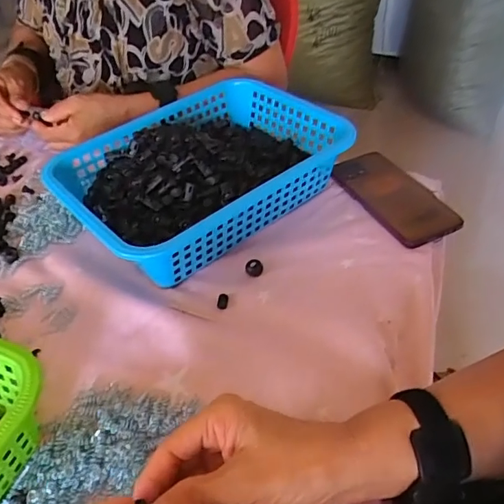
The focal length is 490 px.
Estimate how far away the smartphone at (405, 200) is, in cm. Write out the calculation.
Edge pixels: (351, 158), (439, 237)
Actual span parallel to the image plane ~ 13.8 cm
Apparent span = sqrt((439 - 351)**2 + (237 - 158)**2) = 118 px
Depth = focal length * actual span / apparent span = 490 * 13.8 / 118 = 57.3 cm
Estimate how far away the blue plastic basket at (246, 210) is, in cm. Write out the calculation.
Edge pixels: (99, 240), (314, 103)
Actual span parallel to the image plane ~ 28.9 cm
Apparent span = sqrt((314 - 99)**2 + (240 - 103)**2) = 255 px
Depth = focal length * actual span / apparent span = 490 * 28.9 / 255 = 55.5 cm
